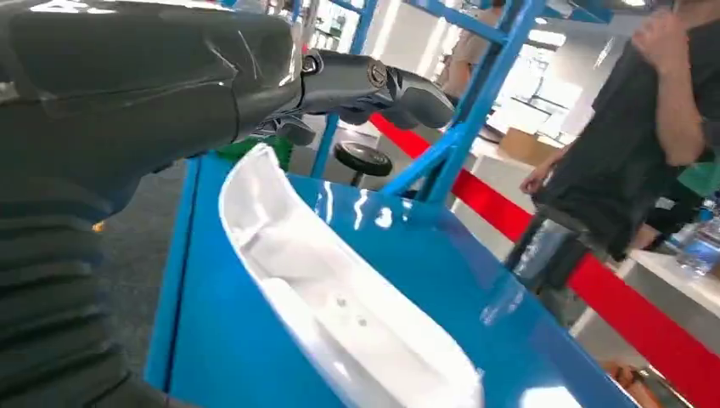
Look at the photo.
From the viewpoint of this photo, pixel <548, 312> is forty-one centimetres away.
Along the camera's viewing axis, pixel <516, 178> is one hundred forty-three centimetres out.
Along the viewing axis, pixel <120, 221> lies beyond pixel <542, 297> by seventy-nine centimetres.
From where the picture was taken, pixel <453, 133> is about fifty-five centimetres away.
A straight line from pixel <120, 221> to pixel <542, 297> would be one hundred thirty-one centimetres long.
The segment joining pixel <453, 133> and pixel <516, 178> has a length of ninety-nine centimetres.
